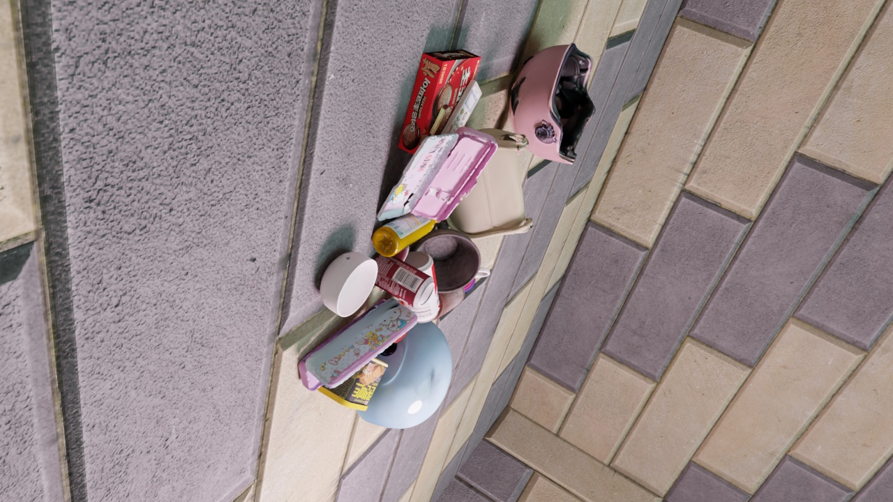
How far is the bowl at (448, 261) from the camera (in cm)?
129.7
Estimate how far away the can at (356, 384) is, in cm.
123.7
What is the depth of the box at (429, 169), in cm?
105.3
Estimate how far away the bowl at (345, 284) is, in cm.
101.9
